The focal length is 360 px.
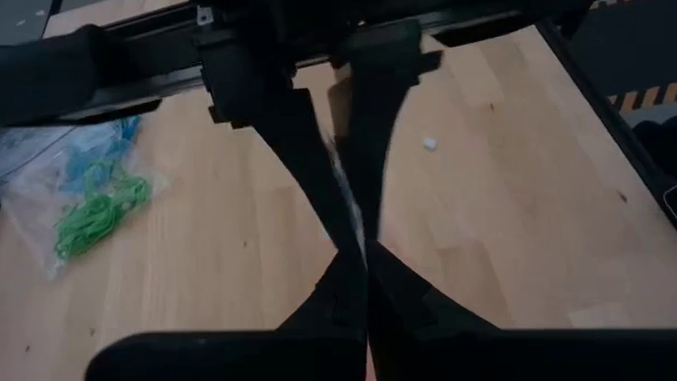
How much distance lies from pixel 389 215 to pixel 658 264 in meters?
0.233

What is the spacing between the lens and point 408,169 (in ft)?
1.263

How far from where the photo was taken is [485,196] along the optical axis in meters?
0.357

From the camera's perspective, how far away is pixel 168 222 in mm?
402

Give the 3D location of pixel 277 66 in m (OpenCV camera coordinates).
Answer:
(-0.018, -0.036, 0.104)

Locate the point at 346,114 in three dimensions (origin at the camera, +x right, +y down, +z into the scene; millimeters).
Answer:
(3, -26, 121)

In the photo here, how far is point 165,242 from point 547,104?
0.449 meters

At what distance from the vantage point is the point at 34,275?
396mm

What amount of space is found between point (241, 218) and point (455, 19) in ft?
1.040

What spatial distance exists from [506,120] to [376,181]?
0.328 m

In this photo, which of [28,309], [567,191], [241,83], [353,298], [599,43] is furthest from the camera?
[599,43]

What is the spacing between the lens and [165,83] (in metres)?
0.113

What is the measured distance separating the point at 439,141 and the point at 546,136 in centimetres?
11.0

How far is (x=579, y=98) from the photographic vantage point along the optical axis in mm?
393

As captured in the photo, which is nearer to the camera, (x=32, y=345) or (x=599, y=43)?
(x=32, y=345)

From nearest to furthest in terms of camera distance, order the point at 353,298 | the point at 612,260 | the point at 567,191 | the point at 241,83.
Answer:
the point at 353,298
the point at 241,83
the point at 612,260
the point at 567,191

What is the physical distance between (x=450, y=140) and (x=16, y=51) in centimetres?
36.8

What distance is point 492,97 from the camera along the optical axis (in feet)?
1.350

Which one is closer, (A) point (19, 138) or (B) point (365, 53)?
(B) point (365, 53)

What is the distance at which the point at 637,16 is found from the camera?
1344 mm

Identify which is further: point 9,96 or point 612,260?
point 612,260

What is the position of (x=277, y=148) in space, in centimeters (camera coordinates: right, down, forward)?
(-1.9, -1.3, 11.3)

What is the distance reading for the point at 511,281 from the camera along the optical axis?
1.037 feet
